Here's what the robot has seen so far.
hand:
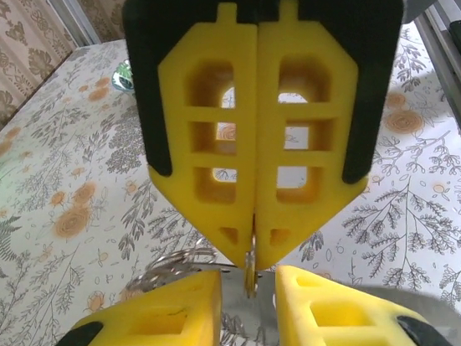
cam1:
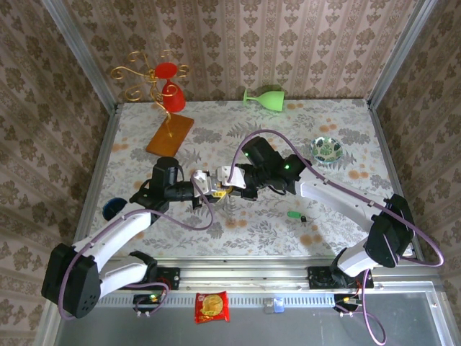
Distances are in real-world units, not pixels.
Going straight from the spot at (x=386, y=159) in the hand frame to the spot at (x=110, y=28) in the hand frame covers 72 cm.
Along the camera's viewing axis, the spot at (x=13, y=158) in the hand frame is 52 cm out.
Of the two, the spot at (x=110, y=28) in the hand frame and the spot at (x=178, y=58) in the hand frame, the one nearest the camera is the spot at (x=178, y=58) in the hand frame.
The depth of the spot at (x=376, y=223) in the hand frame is 29 cm.
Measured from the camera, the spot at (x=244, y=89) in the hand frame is 6 cm away.
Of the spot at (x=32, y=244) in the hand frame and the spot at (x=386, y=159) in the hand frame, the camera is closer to the spot at (x=386, y=159) in the hand frame.
